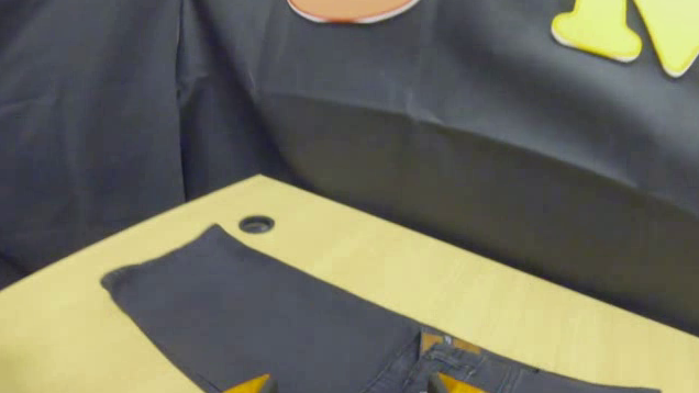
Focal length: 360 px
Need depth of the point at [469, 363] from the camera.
25.7 cm
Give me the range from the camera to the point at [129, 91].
71.6 cm
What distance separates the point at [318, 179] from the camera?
64.9 cm
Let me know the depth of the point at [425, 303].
38.4 cm
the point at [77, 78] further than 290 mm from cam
Yep
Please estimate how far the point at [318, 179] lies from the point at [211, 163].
31.9 cm
